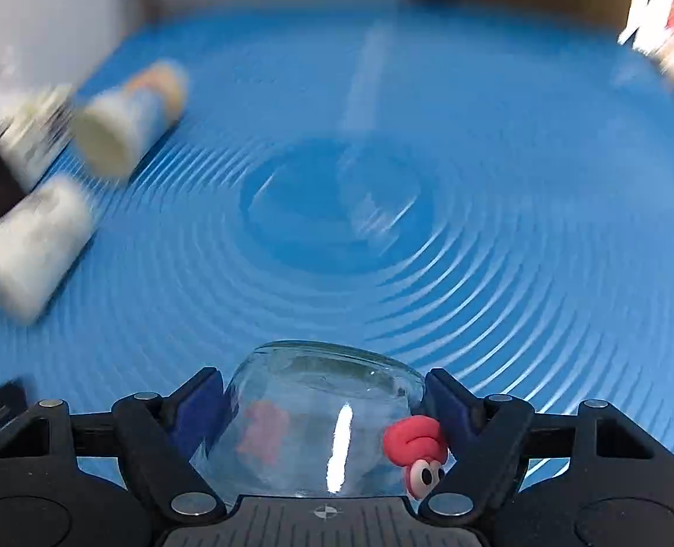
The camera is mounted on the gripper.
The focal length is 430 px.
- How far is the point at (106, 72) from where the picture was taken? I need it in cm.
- about 43.2 centimeters
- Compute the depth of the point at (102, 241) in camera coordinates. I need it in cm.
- about 27.1 centimeters
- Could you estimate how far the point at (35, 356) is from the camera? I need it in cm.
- about 22.4 centimeters
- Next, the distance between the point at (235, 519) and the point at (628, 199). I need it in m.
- about 0.311 meters
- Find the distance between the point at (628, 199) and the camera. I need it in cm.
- about 25.4 centimeters
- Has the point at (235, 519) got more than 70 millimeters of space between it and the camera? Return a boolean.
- false
